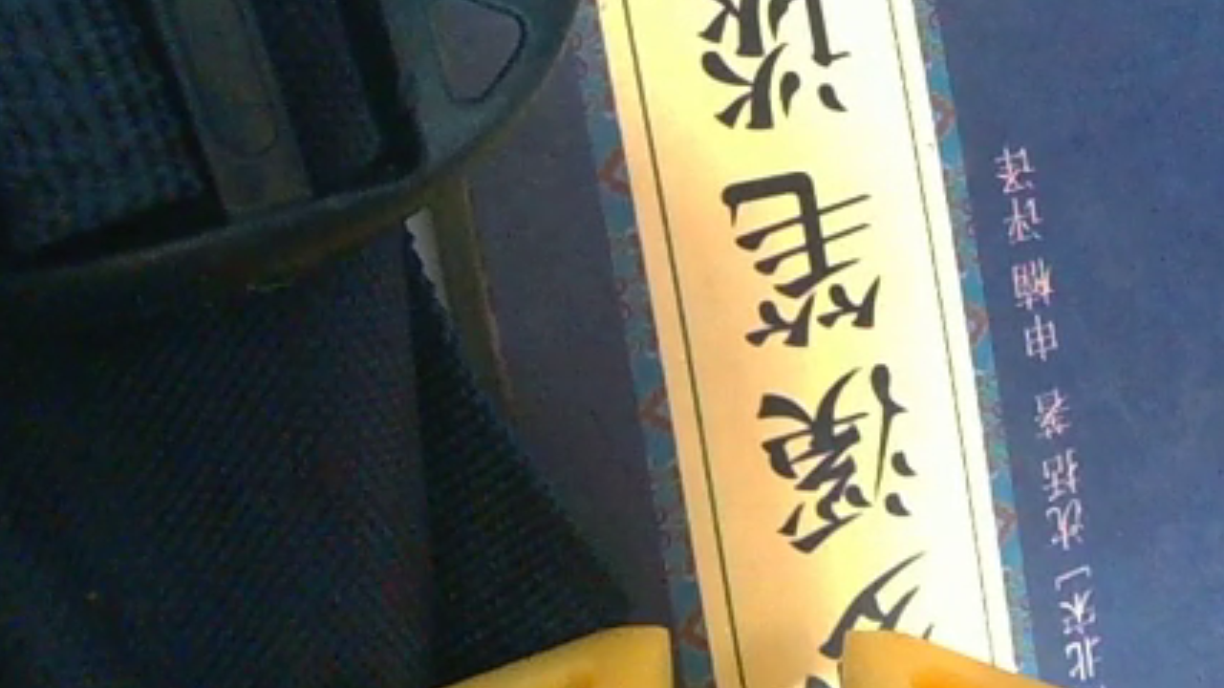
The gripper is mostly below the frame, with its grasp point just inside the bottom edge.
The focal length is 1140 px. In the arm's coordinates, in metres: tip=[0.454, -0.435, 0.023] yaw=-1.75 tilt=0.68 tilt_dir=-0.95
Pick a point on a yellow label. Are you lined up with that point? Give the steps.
Yellow label: pixel (792, 290)
Going straight down, the gripper lands at: (727, 660)
Gap right in the picture: about 0.005 m
Gap up in the picture: about 0.032 m
Picture right, in the arm's axes = (cos(yaw), sin(yaw)) = (cos(-1.75), sin(-1.75)) = (-0.178, -0.984)
Picture up, in the arm's axes = (-sin(yaw), cos(yaw)) = (0.984, -0.178)
Move = gap right * picture right + gap up * picture up = 0.005 * (-0.178, -0.984) + 0.032 * (0.984, -0.178) = (0.031, -0.011) m
Goal = tip + move = (0.454, -0.435) + (0.031, -0.011) = (0.485, -0.446) m
Distance to move = sqrt(0.031^2 + (-0.011)^2) = 0.033 m
Lined up (within 0.02 m)? 0.033 >= 0.02, so no
